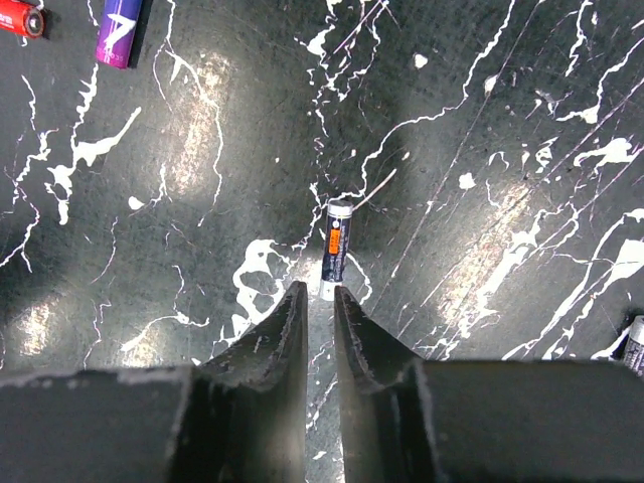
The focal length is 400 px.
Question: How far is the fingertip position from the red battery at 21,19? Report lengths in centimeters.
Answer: 14.0

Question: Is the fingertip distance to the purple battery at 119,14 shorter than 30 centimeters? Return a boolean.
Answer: True

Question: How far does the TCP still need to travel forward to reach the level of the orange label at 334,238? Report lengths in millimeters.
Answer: 22

